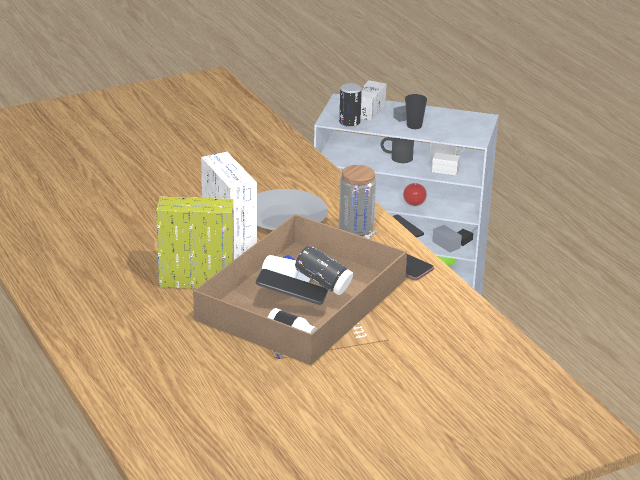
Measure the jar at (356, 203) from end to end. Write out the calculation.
Real size ≈ 16.1 cm
Endpoints: (355, 233), (359, 165)
Size in the image = sqrt((359 - 355)^2 + (233 - 165)^2) = 68 px
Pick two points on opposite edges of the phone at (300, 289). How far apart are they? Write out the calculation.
Real size ≈ 15.2 cm
Endpoints: (258, 276), (325, 297)
Size in the image = sqrt((325 - 258)^2 + (297 - 276)^2) = 70 px
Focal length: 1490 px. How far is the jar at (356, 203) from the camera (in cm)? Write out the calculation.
Distance from the camera = focal length * real size / size in the image = 1490 * 16.1 / 68 = 352.8 cm
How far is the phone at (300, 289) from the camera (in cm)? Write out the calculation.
Distance from the camera = focal length * real size / size in the image = 1490 * 15.2 / 70 = 323.5 cm
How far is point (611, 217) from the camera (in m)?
5.515
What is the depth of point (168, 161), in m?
3.850
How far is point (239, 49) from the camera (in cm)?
676.6
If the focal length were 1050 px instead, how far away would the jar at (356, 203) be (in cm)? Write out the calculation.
Distance from the camera = focal length * real size / size in the image = 1050 * 16.1 / 68 = 248.6 cm
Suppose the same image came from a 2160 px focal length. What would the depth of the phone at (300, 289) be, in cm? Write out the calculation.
Distance from the camera = focal length * real size / size in the image = 2160 * 15.2 / 70 = 469.0 cm
